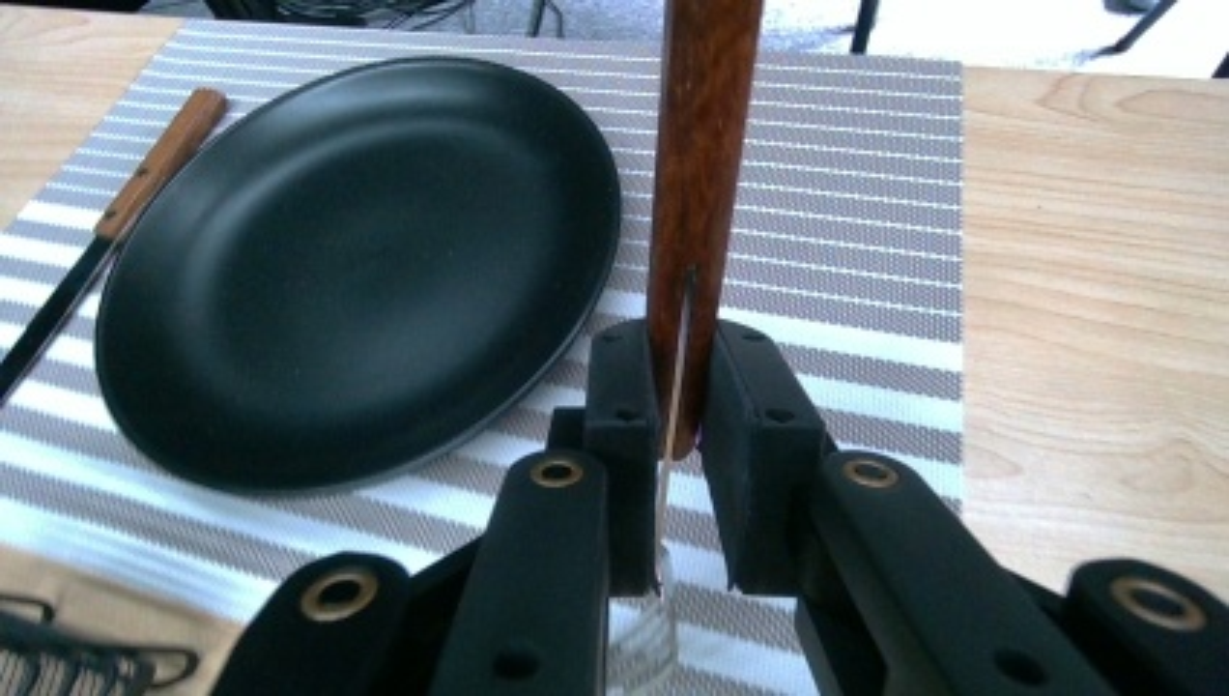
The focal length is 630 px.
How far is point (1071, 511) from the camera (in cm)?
18.9
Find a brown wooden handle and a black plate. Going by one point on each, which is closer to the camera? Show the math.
Brown wooden handle: at (201, 108), depth ≈ 33.3 cm
Black plate: at (355, 282), depth ≈ 26.0 cm
Compare the depths: 26.0 < 33.3
Answer: black plate
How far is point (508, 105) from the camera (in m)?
0.278
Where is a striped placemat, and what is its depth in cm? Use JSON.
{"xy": [842, 282], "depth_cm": 23.8}
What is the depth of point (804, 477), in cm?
7.8
